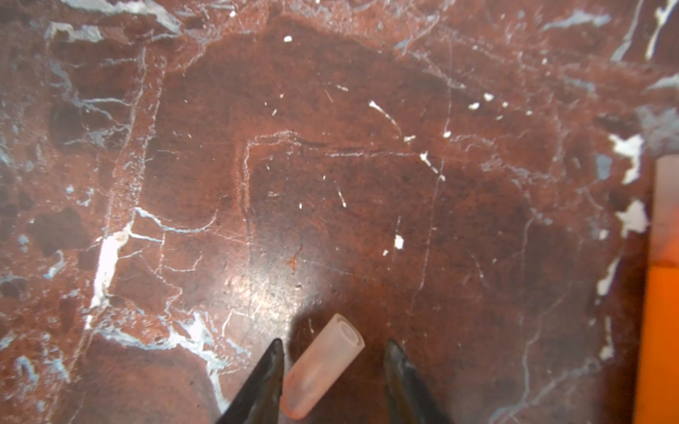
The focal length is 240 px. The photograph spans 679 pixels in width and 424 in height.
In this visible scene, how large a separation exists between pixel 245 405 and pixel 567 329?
11.3 cm

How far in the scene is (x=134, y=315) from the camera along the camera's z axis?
0.116m

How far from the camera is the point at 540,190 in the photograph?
0.091 metres

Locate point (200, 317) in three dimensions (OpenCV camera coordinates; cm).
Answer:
(-6.0, 4.5, 11.0)

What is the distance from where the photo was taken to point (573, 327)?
8.8 centimetres

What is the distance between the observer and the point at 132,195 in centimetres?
11.8

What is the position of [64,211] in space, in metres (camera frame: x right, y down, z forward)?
(-0.138, -0.002, 0.124)

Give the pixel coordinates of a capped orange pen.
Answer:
(662,294)

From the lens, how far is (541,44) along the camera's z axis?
9.3 cm

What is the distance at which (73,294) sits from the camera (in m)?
0.121

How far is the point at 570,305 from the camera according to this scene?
8.8 centimetres

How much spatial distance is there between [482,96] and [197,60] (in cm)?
12.9

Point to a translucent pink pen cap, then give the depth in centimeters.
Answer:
(322, 366), 8.9 centimeters

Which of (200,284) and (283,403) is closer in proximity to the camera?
(283,403)

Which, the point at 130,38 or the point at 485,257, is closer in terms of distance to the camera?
the point at 485,257

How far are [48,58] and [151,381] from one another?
0.168 metres

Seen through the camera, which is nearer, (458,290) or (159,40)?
(458,290)

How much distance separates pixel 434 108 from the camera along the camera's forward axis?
3.86 inches

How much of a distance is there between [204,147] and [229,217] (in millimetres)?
34
